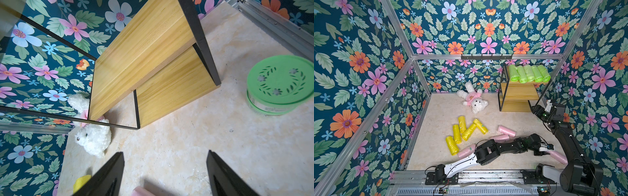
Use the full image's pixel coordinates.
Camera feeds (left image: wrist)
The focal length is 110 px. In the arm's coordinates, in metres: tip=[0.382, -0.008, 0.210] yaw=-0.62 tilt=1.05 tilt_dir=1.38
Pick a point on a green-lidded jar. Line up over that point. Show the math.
Green-lidded jar: at (278, 79)
Spot straight below the gripper: (218, 155)
Gap right in the image ≈ 0.112 m
Gap up in the image ≈ 0.088 m
Image right, in the arm's axes = (cos(yaw), sin(yaw)) = (cos(-0.62), sin(-0.62)) = (0.814, -0.581)
Image up, in the arm's axes = (-sin(yaw), cos(yaw)) = (0.581, 0.814)
Move = gap right · image right + gap up · image up = 0.112 · (0.814, -0.581) + 0.088 · (0.581, 0.814) = (0.142, 0.007) m
Target = tip + move = (0.382, -0.008) + (0.142, 0.007) = (0.524, -0.001) m
Length of the move = √(0.142² + 0.007²) = 0.142 m
Lined up already (within 0.02 m)? 0.142 ≥ 0.02, so no
